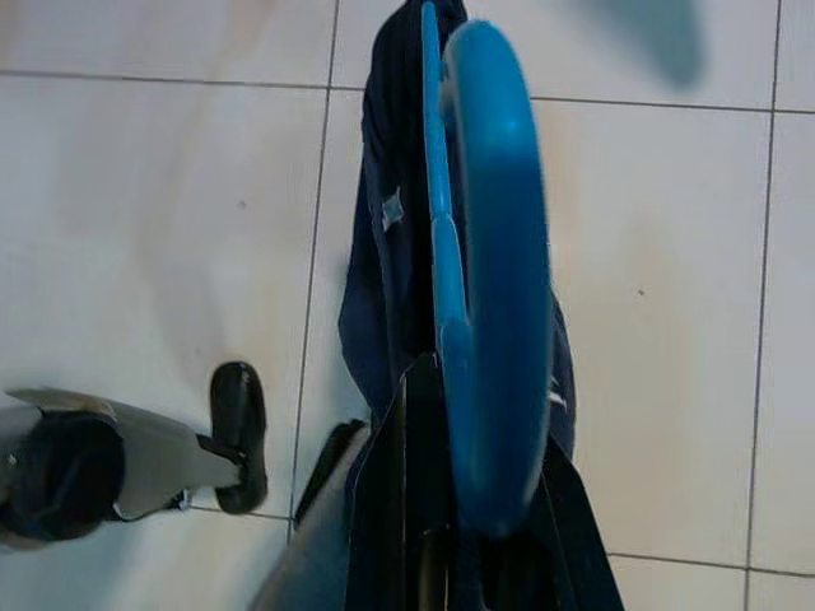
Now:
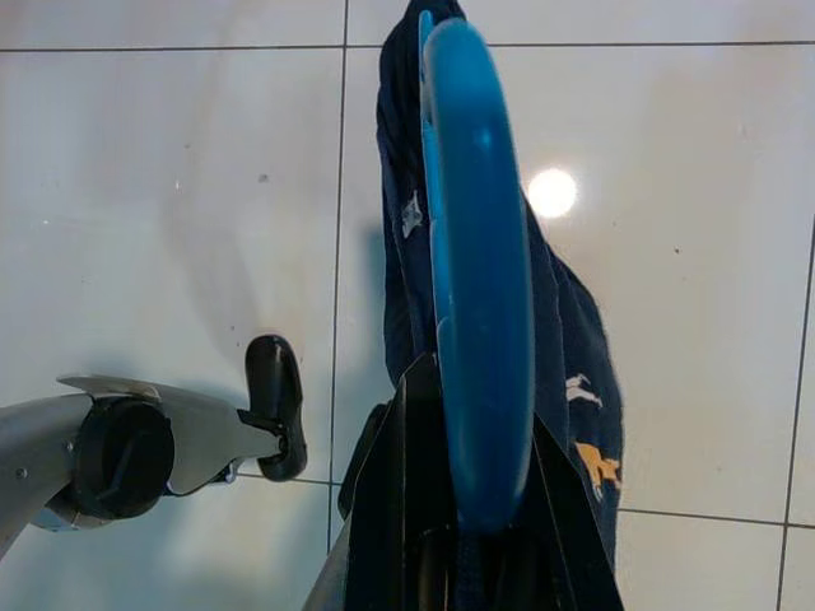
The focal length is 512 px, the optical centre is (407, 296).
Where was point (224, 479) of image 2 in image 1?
[177, 506]
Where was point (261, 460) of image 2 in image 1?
[219, 490]
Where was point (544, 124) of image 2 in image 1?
hidden
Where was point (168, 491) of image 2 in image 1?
[115, 515]
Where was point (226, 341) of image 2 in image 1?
[189, 367]
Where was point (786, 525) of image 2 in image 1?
[747, 569]
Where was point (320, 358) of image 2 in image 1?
[286, 387]
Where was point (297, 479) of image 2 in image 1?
[255, 513]
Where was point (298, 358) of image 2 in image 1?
[264, 386]
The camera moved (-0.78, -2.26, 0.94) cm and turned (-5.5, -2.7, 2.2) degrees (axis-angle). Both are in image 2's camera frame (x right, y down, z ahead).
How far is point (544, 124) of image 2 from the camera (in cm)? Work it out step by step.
Match in image 1: hidden, so can't triangulate
Estimated depth ≈ 62.6 cm
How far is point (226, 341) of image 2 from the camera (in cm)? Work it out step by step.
Match in image 1: (189, 367)
Lens distortion: small
Corrected for the turn = (189, 367) rotated by (5.5, 2.7, -2.2) degrees = (221, 324)
Shift in y = 324 − 341 = -17 px
Pixels from centre = 324 − 296 = 28 px
Depth = (focal length × move down − pixels from centre × move ahead) ÷ shift = (512 × (-2.26) − 28 × 0.94) ÷ (-17) = (-1157.12 − 26.32) ÷ (-17) = -1183.44 ÷ (-17) = 69.6 cm
